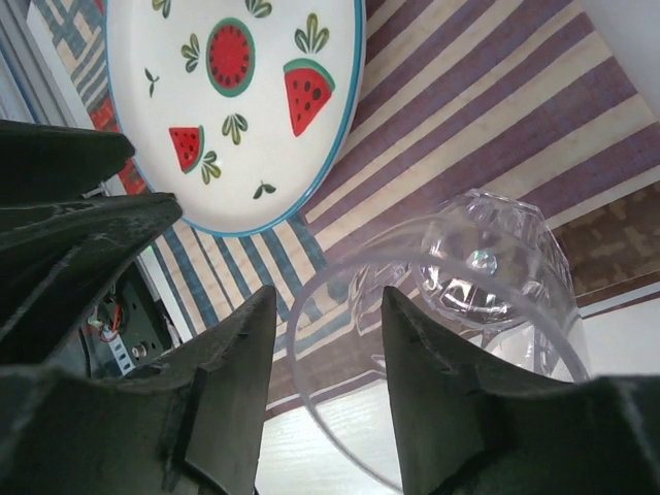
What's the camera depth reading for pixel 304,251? 9.5 in
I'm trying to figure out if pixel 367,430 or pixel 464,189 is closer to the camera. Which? pixel 464,189
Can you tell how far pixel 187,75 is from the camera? 10.0 in
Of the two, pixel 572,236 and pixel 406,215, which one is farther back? pixel 406,215
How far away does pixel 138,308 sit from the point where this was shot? 13.9 in
